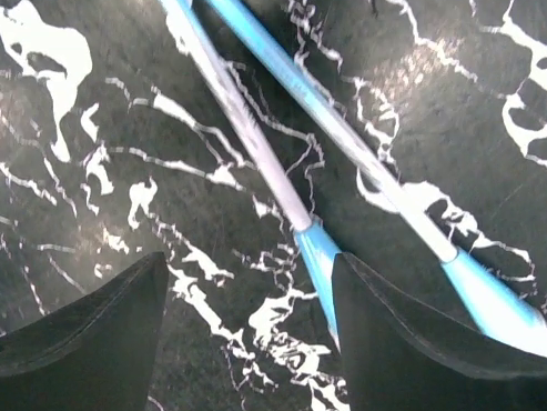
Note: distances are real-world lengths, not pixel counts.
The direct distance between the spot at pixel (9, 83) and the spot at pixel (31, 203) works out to 49 millimeters.
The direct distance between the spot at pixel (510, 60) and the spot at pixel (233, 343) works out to 163 millimeters.
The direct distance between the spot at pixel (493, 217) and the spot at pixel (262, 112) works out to 98 millimeters.
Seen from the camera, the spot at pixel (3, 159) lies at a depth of 181 millimeters.
